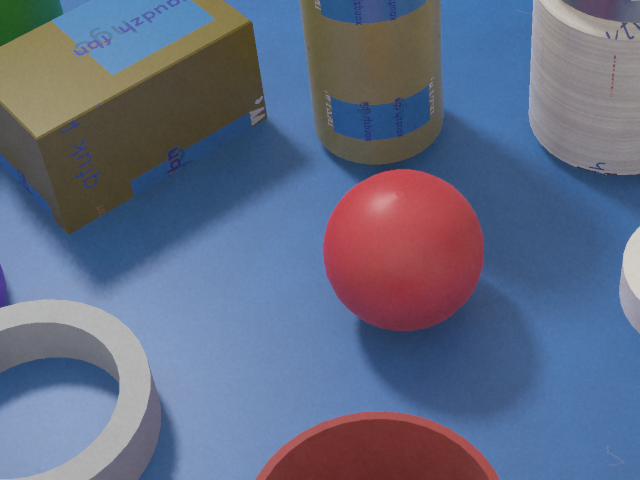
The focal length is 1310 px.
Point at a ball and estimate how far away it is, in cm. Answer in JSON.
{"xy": [403, 250], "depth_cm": 51.0}
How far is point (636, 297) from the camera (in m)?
0.54
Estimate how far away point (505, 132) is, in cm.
63.4
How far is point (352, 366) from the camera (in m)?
0.55
